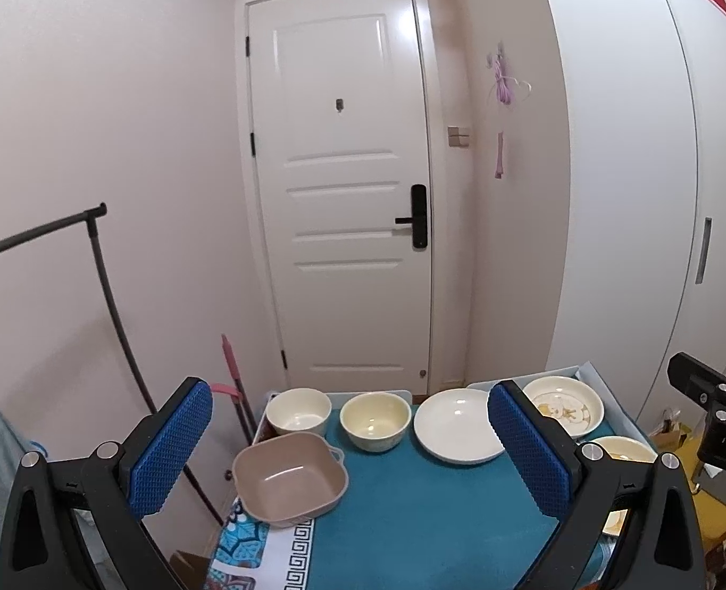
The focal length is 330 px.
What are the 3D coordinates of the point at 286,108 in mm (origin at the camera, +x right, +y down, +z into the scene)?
(-308, -765, 1148)

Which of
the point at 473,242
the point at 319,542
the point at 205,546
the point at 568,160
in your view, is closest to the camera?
the point at 319,542

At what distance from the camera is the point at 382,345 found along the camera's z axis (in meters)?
1.651

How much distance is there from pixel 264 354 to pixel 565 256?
134.7 centimetres

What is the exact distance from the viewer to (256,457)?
18.80 inches

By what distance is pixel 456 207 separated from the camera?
1295 millimetres

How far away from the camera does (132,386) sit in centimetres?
65.6

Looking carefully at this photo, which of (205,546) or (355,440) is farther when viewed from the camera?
(205,546)

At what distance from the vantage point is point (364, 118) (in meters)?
1.157

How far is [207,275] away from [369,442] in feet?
2.776

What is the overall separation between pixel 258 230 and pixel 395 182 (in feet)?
2.093

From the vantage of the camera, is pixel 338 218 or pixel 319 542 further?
pixel 338 218

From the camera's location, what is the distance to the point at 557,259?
0.605 meters

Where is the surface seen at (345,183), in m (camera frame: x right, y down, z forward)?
(-0.068, -0.460, 1.286)

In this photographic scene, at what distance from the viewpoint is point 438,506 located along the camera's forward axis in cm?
41.2

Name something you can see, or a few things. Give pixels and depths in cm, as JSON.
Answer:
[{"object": "pale yellow round bowl", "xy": [376, 421], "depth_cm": 58.9}, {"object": "plain white plate", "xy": [458, 433], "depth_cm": 55.0}, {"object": "teal-clothed table", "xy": [421, 542], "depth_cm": 35.5}, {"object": "white round bowl", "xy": [299, 412], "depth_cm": 61.0}, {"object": "cream duck-print plate", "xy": [565, 406], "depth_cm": 53.4}]

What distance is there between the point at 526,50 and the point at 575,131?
23.9 centimetres

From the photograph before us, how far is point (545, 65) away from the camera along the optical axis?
44.5cm
